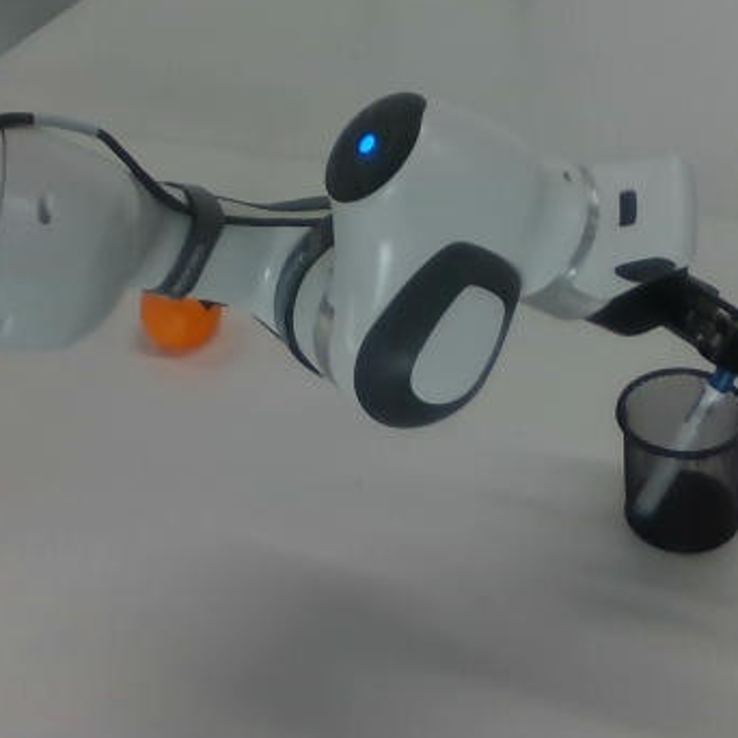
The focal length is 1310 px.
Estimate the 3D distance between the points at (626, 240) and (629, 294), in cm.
5.8
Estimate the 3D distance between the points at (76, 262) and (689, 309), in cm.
39.8
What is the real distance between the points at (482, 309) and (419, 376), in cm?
4.9
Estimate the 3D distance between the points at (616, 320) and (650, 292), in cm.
2.8
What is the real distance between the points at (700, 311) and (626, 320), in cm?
4.9
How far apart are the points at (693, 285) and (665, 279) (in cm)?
4.7
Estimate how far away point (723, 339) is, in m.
0.78
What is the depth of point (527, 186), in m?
0.71
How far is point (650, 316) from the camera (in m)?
0.79
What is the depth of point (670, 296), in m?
0.79
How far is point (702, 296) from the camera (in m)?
0.82
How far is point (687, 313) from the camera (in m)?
0.80
